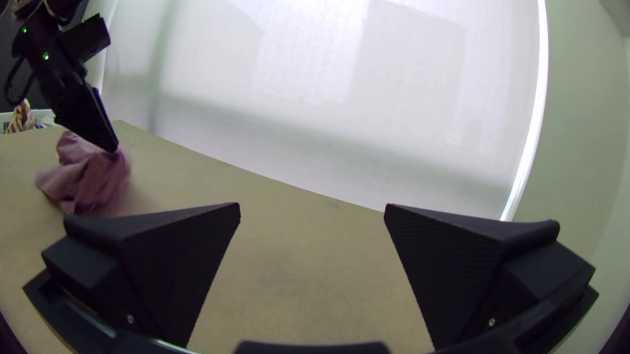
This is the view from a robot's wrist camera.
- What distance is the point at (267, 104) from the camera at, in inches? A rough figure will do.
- Somewhere near 25 in.
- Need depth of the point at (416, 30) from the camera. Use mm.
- The depth is 505 mm.
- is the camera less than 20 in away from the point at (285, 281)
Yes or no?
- Yes.
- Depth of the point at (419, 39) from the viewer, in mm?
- 511 mm.
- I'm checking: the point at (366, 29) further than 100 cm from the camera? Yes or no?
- No.
